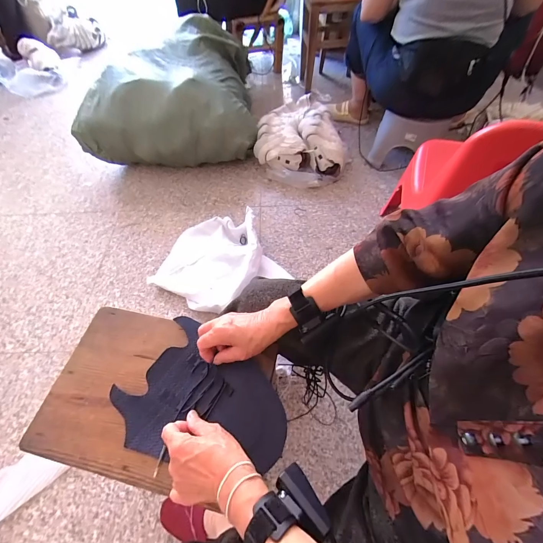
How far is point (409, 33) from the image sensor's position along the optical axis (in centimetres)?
95.8

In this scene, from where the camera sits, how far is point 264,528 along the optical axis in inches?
10.17

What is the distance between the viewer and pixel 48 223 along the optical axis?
1161 mm

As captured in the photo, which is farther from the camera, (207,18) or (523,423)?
(207,18)

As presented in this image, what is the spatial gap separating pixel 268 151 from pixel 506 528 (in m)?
1.223

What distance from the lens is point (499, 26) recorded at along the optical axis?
900mm

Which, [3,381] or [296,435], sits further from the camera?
[3,381]

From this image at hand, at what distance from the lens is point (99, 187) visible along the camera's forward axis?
1.267 meters

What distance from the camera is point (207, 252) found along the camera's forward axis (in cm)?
99.3

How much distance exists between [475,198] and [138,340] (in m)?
0.497

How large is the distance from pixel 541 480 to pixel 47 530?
3.109ft

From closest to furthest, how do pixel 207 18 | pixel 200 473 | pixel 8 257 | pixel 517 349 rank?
1. pixel 517 349
2. pixel 200 473
3. pixel 8 257
4. pixel 207 18

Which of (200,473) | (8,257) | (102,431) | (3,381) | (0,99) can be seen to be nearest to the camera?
(200,473)

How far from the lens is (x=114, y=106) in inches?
40.44

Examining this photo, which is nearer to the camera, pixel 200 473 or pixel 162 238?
pixel 200 473

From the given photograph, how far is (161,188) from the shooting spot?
1.251 m

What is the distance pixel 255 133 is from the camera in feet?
4.075

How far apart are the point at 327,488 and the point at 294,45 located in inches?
97.17

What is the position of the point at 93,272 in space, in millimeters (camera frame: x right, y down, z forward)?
(-650, 5, 1031)

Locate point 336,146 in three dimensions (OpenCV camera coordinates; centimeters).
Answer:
(28.1, -53.7, 122.0)

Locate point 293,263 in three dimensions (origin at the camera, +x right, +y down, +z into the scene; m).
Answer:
(0.080, -0.030, 1.027)

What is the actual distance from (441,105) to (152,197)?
3.932 feet

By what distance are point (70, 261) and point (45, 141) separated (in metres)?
0.851
